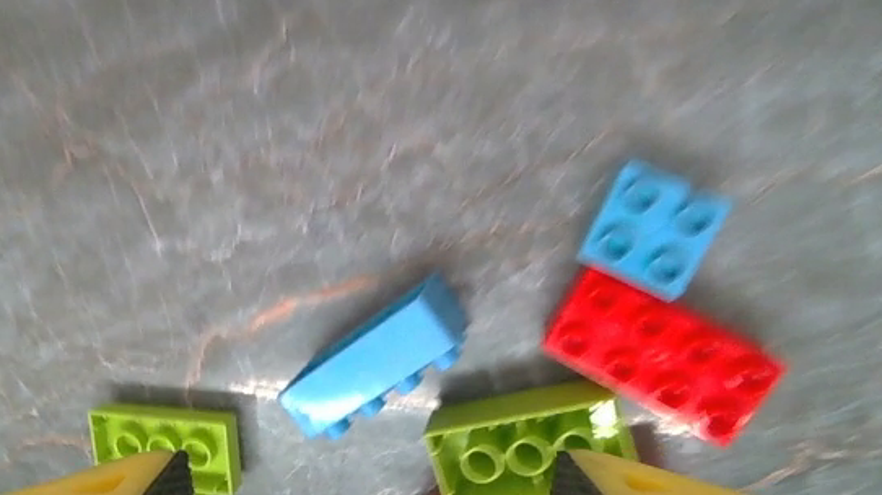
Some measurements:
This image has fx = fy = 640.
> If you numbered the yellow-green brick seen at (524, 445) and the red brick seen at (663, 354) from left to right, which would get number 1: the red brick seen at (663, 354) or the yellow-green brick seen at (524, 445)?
the yellow-green brick
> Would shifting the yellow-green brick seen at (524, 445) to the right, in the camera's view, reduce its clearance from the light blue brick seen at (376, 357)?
no
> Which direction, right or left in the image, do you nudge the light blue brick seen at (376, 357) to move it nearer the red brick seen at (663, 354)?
right
